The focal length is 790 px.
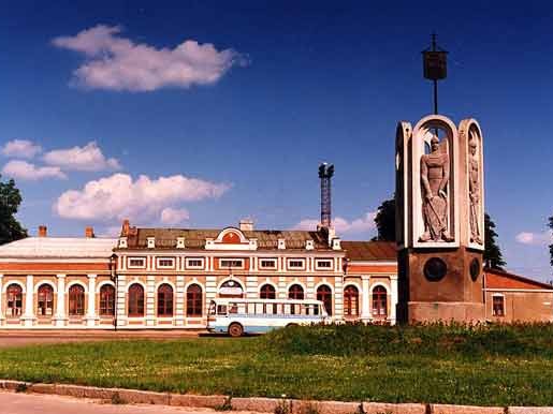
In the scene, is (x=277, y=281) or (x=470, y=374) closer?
(x=470, y=374)

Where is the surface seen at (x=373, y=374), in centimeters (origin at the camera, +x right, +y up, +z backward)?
(179, -311, -1469)

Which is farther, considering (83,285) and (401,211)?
(83,285)

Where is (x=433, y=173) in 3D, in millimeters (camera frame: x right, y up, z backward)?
(4934, 1064, -25001)

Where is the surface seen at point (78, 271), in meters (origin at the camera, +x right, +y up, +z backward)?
(-13.14, -4.32, -52.39)

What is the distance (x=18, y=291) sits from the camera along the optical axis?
51916 mm

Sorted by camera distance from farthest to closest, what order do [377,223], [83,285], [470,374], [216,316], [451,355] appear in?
[377,223]
[83,285]
[216,316]
[451,355]
[470,374]

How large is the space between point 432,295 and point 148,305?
102 ft

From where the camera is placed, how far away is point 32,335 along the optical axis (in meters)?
43.7

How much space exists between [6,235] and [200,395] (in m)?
47.3

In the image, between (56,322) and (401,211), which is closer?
(401,211)

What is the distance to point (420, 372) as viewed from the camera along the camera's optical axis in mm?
15052

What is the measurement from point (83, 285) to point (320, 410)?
4336cm

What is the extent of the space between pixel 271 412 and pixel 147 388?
2480mm

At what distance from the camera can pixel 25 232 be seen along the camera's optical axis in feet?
203

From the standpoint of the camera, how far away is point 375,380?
1382 centimetres

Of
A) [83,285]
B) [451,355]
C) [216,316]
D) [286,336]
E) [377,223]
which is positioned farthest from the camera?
[377,223]

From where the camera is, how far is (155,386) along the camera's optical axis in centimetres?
1305

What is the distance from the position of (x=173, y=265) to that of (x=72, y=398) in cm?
3964

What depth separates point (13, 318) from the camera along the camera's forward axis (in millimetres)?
51630

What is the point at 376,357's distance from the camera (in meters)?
18.6

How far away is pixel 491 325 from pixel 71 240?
4141 centimetres

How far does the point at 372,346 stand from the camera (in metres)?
20.0
